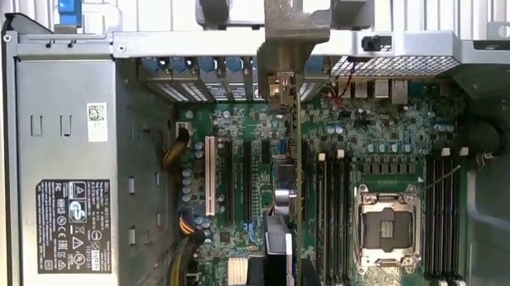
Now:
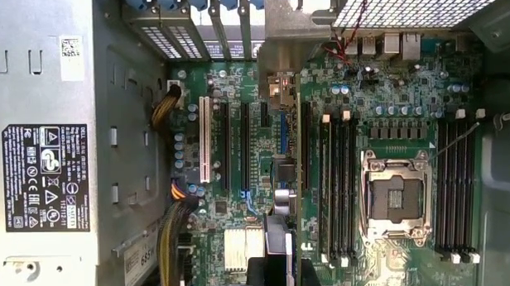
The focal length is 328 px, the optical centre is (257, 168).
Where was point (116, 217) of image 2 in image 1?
[133, 257]
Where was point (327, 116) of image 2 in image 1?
[323, 154]
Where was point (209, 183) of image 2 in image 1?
[214, 216]
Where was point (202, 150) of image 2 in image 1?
[207, 185]
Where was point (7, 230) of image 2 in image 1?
[39, 272]
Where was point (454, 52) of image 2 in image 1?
[439, 96]
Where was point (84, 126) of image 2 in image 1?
[108, 181]
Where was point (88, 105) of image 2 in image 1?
[110, 162]
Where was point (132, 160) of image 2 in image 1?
[145, 202]
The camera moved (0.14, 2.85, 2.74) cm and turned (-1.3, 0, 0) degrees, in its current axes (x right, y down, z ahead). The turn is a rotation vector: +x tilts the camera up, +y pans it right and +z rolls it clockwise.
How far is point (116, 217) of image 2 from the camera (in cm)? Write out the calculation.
In image 1: (133, 257)
Lens distortion: small
Corrected for the turn = (133, 257) rotated by (1.3, 0, 0) degrees = (134, 249)
Disparity in y = 249 - 217 = 32 px
Pixels from centre = 249 - 168 = 81 px
Depth = (focal length * move down - pixels from centre * move ahead) / disparity = (328 * 2.85 - 81 * 2.74) / 32 = (934.8 - 221.94) / 32 = 712.86 / 32 = 22.3 cm
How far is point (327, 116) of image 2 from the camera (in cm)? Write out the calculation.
In image 1: (323, 154)
Lens distortion: small
Corrected for the turn = (323, 154) rotated by (1.3, 0, 0) degrees = (323, 147)
Disparity in y = 147 - 116 = 31 px
Pixels from centre = 147 - 168 = -21 px
Depth = (focal length * move down - pixels from centre * move ahead) / disparity = (328 * 2.85 - (-21) * 2.74) / 31 = (934.8 - (-57.54)) / 31 = 992.34 / 31 = 32.0 cm
